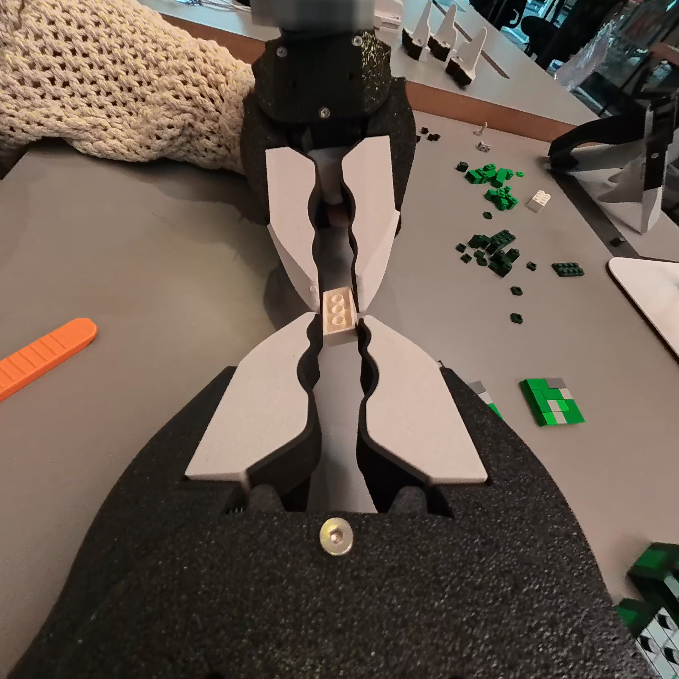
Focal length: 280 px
Looking through the camera, the spot at pixel (523,591) is about 4.3 centimeters away.
The spot at pixel (197,521) has a depth from the camera of 5.5 centimeters.
The spot at pixel (312,235) sits 14.9 centimeters from the camera.
distance from the spot at pixel (499,25) to the spot at pixel (474,292) is roughly 442.6 centimeters
From where the picture was taken, the spot at pixel (15,429) is about 12.9 centimeters away.
